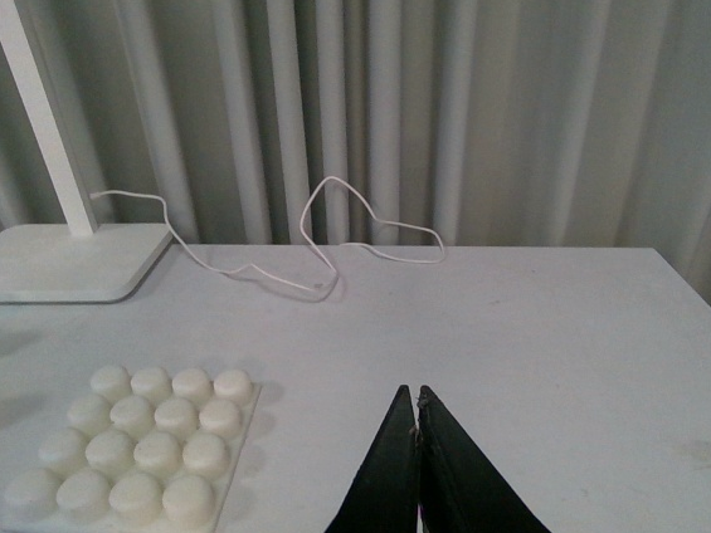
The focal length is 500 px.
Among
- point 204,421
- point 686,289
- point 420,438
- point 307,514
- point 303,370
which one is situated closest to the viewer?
point 420,438

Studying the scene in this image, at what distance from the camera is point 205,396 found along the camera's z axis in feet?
1.163

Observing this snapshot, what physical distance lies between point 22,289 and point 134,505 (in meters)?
0.321

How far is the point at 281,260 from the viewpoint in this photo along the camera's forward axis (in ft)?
1.860

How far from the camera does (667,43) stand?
0.526 metres

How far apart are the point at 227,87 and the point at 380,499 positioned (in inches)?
21.72

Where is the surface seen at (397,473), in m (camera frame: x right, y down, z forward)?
(0.006, 0.030, 0.072)

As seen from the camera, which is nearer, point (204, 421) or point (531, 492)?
point (531, 492)

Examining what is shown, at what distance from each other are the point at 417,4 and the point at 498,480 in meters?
0.534

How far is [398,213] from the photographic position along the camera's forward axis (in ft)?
2.007

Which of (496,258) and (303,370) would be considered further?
(496,258)

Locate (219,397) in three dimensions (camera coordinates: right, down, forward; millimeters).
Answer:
(-96, 94, 353)

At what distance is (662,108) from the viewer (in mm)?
560

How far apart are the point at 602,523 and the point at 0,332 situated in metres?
0.509

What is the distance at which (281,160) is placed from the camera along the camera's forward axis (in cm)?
60.0

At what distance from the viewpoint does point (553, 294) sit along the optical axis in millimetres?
499

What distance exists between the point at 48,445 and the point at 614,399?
39.2 cm

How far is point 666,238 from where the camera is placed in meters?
0.605

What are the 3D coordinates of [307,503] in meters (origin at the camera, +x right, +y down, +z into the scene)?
(-0.029, 0.143, 0.297)

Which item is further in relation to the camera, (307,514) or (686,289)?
(686,289)

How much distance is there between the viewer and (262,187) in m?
0.611

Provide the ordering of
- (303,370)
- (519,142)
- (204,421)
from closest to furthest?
(204,421), (303,370), (519,142)

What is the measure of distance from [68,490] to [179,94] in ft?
1.431
